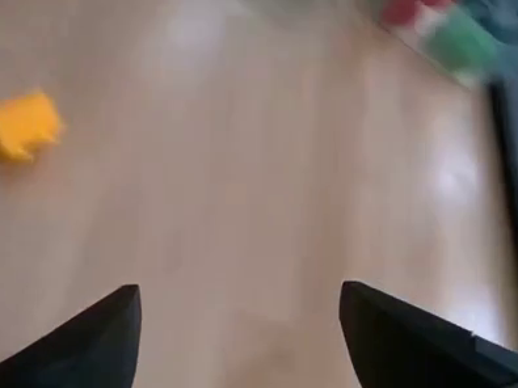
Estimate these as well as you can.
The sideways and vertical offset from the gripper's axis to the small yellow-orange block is 9 cm left and 3 cm up.
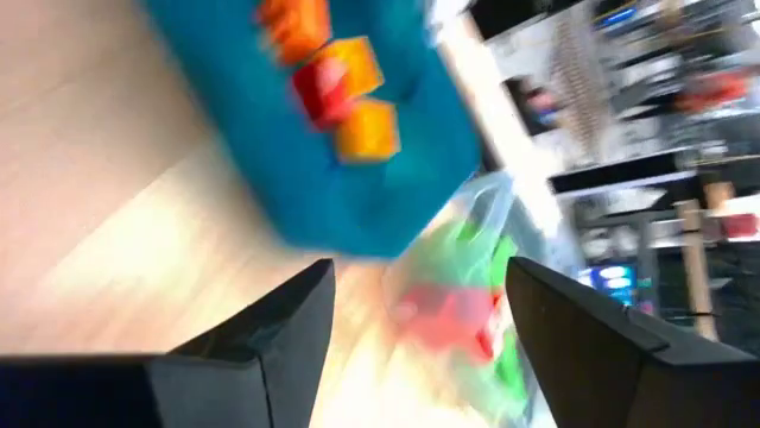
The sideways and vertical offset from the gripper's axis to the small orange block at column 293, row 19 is 5 cm left and 8 cm up.
